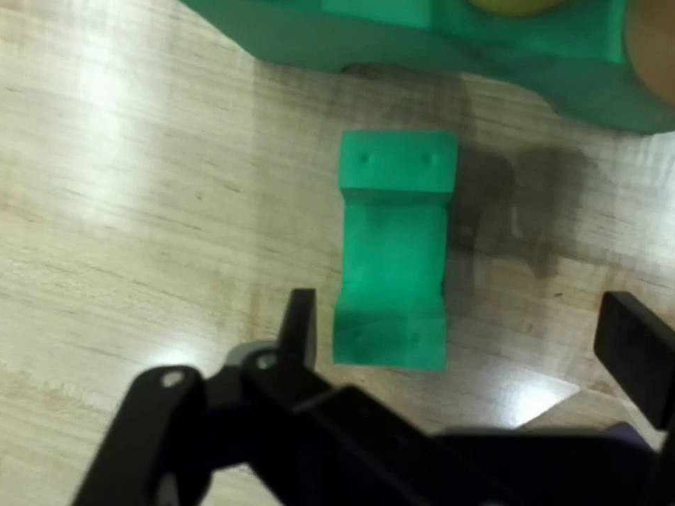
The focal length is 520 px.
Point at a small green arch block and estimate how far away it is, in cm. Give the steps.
Pixel: (394, 253)
Edges: (385, 367), (399, 132)
Size in pixels = √((399 - 385)² + (367 - 132)²) = 235 px
Actual size ≈ 7.6 cm
Depth = focal length · actual size / size in pixels = 520 · 7.6 / 235 = 16.8 cm
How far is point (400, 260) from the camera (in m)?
0.181
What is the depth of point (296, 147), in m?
0.202
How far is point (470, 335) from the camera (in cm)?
20.5
